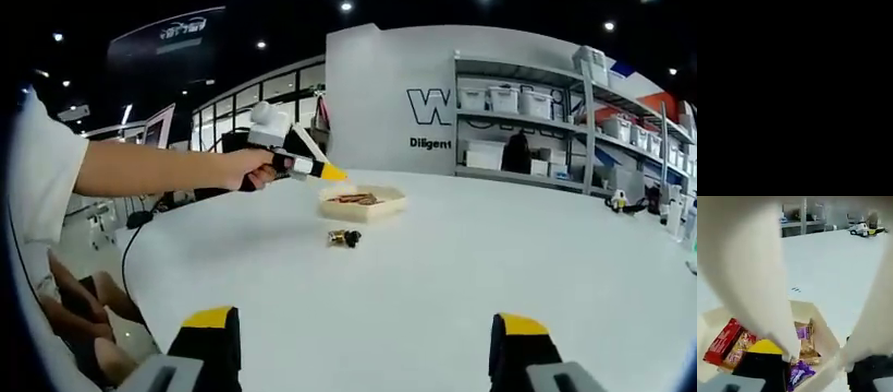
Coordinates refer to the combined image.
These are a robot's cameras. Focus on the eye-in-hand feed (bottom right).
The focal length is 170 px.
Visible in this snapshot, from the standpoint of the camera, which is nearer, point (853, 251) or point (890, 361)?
point (890, 361)

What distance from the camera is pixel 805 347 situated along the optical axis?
203 mm

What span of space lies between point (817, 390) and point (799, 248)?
2.078ft

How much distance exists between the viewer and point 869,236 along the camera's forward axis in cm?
98.8

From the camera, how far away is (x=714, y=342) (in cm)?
21.3

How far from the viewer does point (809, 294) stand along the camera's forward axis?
0.376 meters

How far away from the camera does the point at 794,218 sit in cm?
253.7

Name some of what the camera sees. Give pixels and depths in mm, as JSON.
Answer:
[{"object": "shallow cream tray", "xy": [701, 335], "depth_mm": 226}]

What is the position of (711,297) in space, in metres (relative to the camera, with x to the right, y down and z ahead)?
(-0.195, 0.015, 0.364)

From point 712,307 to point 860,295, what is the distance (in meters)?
0.320

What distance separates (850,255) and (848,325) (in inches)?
16.70

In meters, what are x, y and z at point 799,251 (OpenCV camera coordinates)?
(0.018, -0.169, 0.674)

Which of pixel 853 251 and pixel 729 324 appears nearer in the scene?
pixel 729 324

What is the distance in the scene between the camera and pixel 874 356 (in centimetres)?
7.5

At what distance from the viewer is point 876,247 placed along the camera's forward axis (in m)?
0.740

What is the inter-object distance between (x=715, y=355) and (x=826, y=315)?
198mm

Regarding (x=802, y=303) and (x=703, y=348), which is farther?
(x=802, y=303)

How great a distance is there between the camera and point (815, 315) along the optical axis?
0.250m
